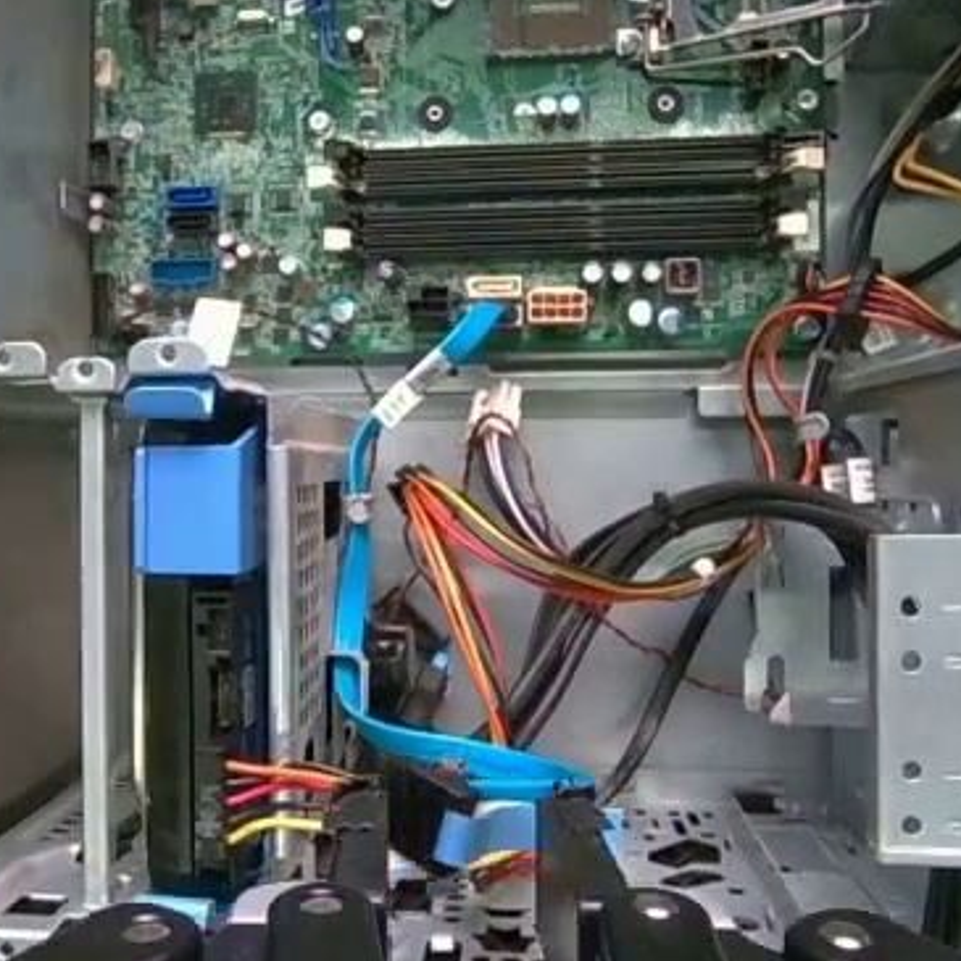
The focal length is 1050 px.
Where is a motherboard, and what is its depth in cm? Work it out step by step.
Location: (433, 59)
Opposite edges: (96, 85), (825, 85)
Span in the image = 825 - 96 = 729 px
True span ~ 24.3 cm
Depth = focal length * true span / span in the image = 1050 * 24.3 / 729 = 35.0 cm
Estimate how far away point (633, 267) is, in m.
0.33
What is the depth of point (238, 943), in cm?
10.4
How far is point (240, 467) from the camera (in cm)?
21.5
